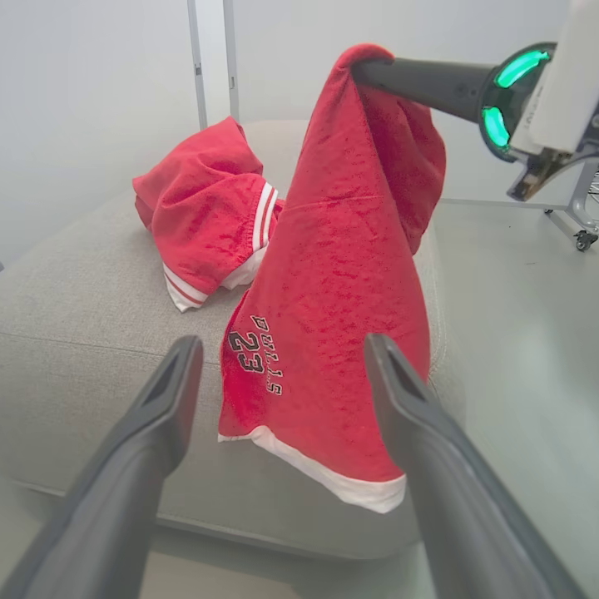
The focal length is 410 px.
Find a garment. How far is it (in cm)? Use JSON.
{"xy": [208, 205], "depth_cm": 36.5}
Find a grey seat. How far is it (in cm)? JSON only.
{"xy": [67, 329], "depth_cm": 39.2}
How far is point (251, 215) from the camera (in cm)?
37.1
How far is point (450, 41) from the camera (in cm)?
117.6
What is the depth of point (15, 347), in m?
0.40
